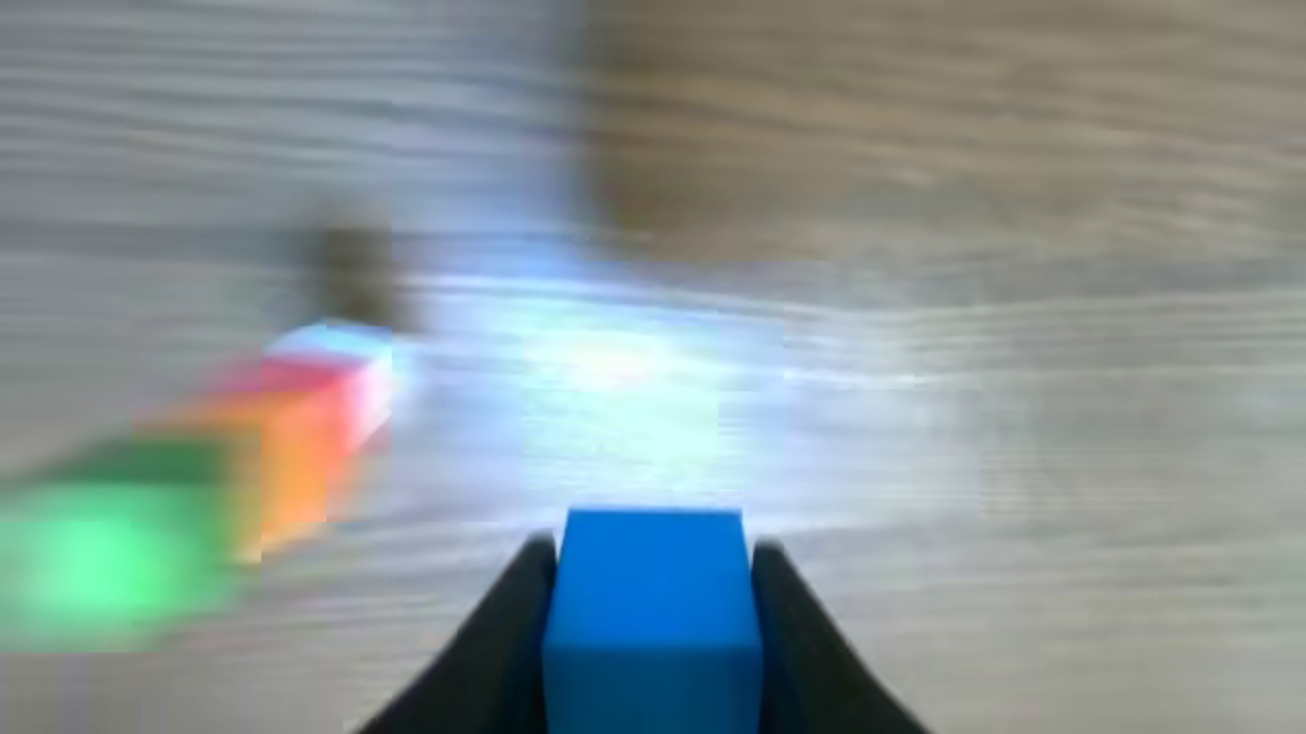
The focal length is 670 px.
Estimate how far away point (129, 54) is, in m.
0.17
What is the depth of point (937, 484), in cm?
21.4
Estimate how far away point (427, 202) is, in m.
0.18
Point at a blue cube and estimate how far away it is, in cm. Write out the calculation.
Position in the image: (649, 635)
Edge pixels: (549, 621), (756, 621)
Apparent span = 756 - 549 = 207 px
True span ≈ 2.4 cm
Depth = focal length * true span / apparent span = 670 * 2.4 / 207 = 7.8 cm
